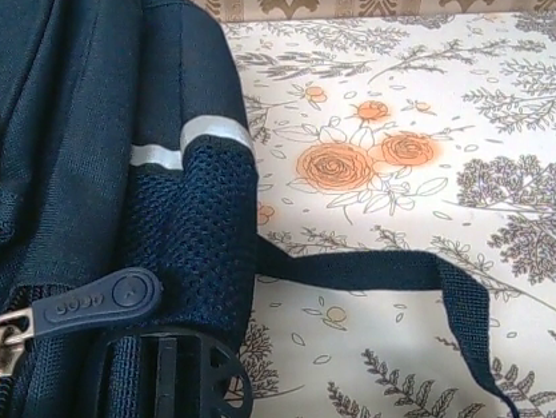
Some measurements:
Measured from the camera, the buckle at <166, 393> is 11.6 cm away.
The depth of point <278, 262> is 21.8 cm.
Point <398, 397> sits 18.1 cm from the camera.
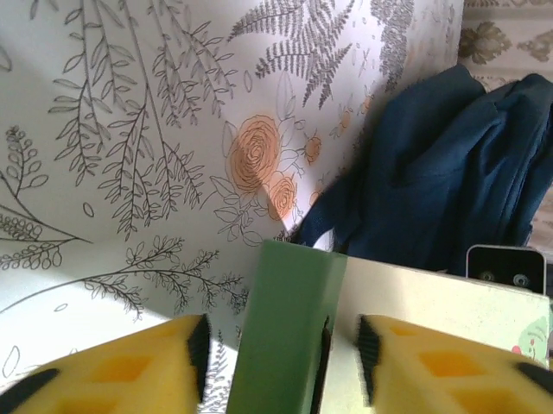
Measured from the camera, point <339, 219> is 25.3 cm away.
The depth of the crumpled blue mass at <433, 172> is 22.4 cm.
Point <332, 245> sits 27.2 cm from the camera.
